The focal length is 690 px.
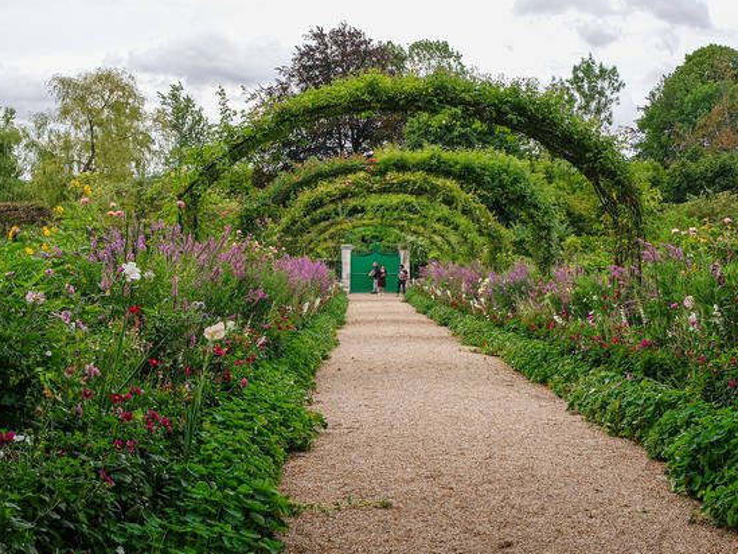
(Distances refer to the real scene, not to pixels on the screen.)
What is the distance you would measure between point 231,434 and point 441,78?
5.01 m

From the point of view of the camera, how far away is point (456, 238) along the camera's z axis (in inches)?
807

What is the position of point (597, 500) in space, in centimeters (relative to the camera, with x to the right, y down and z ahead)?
(119, 116, 363)

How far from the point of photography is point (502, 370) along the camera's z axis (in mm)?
8080

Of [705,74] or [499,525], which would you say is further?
[705,74]

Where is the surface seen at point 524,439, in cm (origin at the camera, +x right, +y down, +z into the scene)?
(109, 113, 486)

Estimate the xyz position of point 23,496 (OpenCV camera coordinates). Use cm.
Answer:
(-95, 60, 196)

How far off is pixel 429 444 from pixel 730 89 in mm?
33648

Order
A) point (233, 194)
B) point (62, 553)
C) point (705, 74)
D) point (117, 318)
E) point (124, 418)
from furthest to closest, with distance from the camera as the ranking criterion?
point (705, 74)
point (233, 194)
point (117, 318)
point (124, 418)
point (62, 553)

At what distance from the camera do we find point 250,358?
582 centimetres

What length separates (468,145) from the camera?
74.3 ft

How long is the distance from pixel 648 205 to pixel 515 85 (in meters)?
1.97

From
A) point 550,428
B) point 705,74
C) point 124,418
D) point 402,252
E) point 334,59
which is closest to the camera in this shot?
point 124,418

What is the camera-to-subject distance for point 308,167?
12.2 m

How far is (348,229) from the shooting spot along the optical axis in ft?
68.7

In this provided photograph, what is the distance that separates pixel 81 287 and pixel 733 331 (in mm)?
4200

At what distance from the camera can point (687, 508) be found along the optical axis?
11.4 feet

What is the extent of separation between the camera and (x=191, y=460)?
3.21m

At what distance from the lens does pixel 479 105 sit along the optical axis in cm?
754

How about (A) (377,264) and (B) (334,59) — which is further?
(A) (377,264)

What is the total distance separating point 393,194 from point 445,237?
6.22m

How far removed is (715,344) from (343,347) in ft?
22.6

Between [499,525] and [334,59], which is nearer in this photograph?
[499,525]
